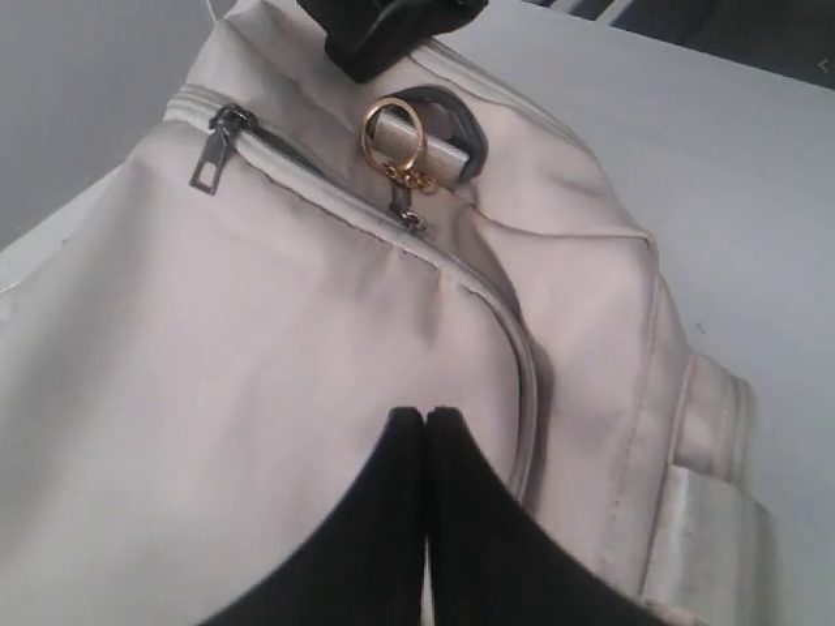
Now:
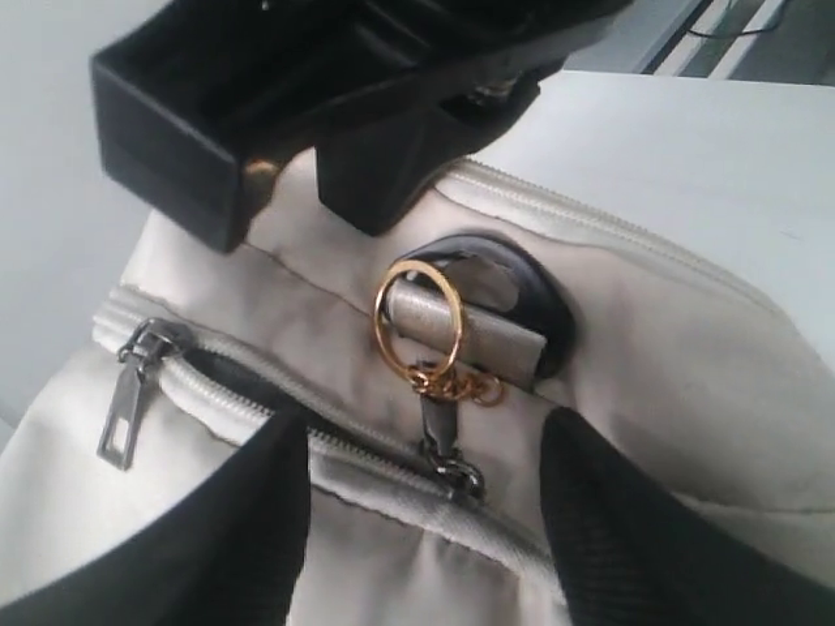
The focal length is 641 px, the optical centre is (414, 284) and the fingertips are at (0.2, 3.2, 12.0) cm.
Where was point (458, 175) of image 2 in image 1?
[426, 48]
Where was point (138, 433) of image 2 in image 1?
[221, 175]
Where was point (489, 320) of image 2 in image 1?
[436, 142]
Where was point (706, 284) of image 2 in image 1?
[559, 134]
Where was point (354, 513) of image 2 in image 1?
[355, 232]
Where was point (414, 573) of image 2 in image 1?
[386, 266]
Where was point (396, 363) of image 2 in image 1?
[373, 164]
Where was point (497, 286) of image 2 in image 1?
[441, 123]
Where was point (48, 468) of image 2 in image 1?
[148, 193]
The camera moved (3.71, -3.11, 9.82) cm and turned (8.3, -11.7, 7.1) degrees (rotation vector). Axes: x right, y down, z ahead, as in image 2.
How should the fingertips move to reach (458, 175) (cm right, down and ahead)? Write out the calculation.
Match in image 1: (426, 48)
Lens distortion: small
With the camera's turn undone = (426, 48) rotated by (-8.3, 11.7, -7.1) degrees = (533, 138)
Disparity in x = 533 - 458 = 75 px
Pixels from centre = 533 - 414 = 119 px
Depth = (focal length * move right - pixels from centre * move ahead) / disparity = (641 * 3.71 - 119 * 9.82) / 75 = (2378.11 - 1168.58) / 75 = 1209.53 / 75 = 16.1 cm
Right of the camera = (x - centre x) * depth / focal length = (458 - 414) * 16.1 / 641 = 1.1 cm
Down from the camera = (y - centre y) * depth / focal length = (175 - 284) * 16.1 / 641 = -2.7 cm
From the fingertips = (right, down, depth) - fingertips = (1.1, -2.7, 16.1) - (0.2, 3.2, 12.0) = (0.9, -5.9, 4.1) cm
Would closing now pinch that exact spot? no
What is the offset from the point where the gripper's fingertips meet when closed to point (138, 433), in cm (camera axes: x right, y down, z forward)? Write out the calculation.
Match in image 1: (221, 175)
Lens distortion: small
With the camera's turn undone = (221, 175) rotated by (-8.3, 11.7, -7.1) degrees = (353, 287)
Disparity in x = 353 - 138 = 215 px
Pixels from centre = 353 - 414 = -61 px
Depth = (focal length * move right - pixels from centre * move ahead) / disparity = (641 * 3.71 - (-61) * 9.82) / 215 = (2378.11 - (-599.02)) / 215 = 2977.13 / 215 = 13.8 cm
Right of the camera = (x - centre x) * depth / focal length = (138 - 414) * 13.8 / 641 = -5.9 cm
Down from the camera = (y - centre y) * depth / focal length = (433 - 284) * 13.8 / 641 = 3.2 cm
From the fingertips = (right, down, depth) - fingertips = (-5.9, 3.2, 13.8) - (0.2, 3.2, 12.0) = (-6.1, 0.0, 1.8) cm
Would closing now pinch that exact spot? no
